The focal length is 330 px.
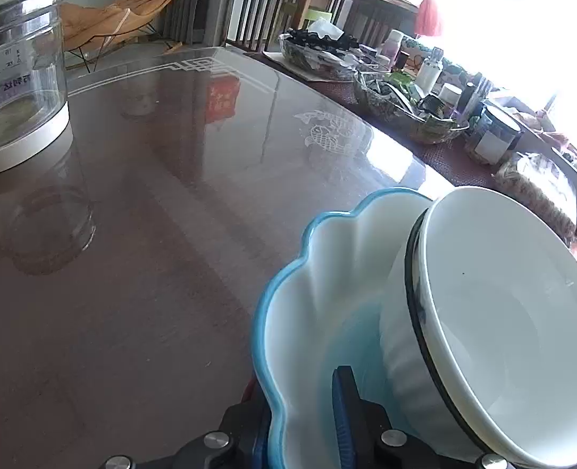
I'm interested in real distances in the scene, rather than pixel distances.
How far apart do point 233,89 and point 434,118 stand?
1.092 ft

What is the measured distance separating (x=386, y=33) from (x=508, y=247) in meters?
3.124

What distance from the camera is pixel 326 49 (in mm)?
675

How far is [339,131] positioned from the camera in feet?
1.270

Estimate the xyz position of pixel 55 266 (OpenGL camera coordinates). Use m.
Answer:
(-0.165, -0.015, -0.189)

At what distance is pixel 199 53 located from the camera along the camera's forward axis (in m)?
0.518

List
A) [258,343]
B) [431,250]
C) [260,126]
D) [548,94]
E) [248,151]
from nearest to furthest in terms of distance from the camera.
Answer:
1. [258,343]
2. [431,250]
3. [248,151]
4. [260,126]
5. [548,94]

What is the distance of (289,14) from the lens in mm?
1630

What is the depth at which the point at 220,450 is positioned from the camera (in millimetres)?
65

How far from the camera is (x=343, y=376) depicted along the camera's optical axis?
9.7 cm

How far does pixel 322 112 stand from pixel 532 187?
1.421 feet

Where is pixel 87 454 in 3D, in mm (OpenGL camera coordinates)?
(-109, -107, -118)

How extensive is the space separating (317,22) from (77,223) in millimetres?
725

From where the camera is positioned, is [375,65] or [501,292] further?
[375,65]

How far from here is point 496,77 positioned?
7.072 ft

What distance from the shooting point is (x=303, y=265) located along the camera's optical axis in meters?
0.117

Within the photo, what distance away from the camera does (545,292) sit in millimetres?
122

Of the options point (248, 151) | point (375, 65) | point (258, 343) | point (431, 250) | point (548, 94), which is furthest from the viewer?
point (548, 94)

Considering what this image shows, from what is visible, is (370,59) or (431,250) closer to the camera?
(431,250)

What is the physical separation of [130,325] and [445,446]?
0.576ft

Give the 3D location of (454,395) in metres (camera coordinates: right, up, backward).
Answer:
(0.042, -0.039, -0.067)

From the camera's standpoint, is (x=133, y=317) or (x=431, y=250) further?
(x=133, y=317)

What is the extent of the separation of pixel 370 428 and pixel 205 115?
359 millimetres
